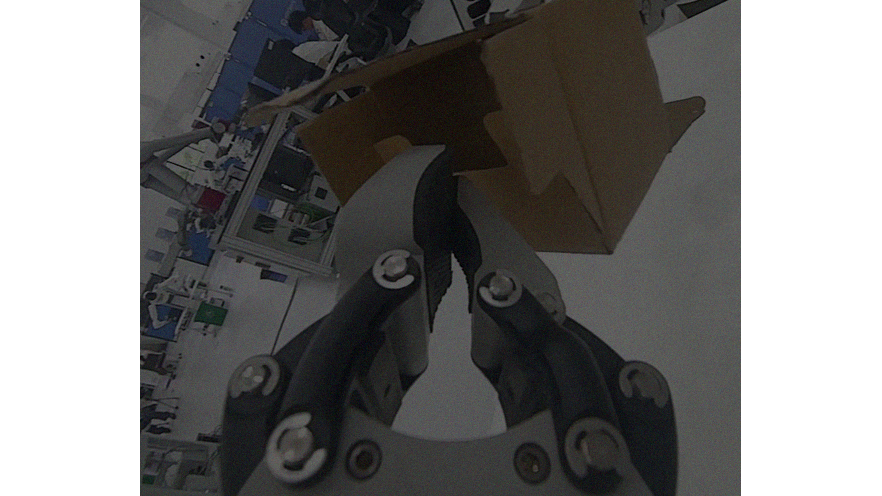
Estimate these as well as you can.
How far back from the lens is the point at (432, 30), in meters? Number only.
3.39

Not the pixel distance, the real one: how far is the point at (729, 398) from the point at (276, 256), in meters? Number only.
2.94

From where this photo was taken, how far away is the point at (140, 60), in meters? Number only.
6.98

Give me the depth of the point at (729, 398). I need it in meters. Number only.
0.39

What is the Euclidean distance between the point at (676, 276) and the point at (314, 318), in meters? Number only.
3.15

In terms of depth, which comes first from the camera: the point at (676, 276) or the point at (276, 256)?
point at (676, 276)

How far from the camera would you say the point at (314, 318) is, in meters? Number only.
3.30

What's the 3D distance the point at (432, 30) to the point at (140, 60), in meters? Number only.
6.90

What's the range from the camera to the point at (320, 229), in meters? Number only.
3.14

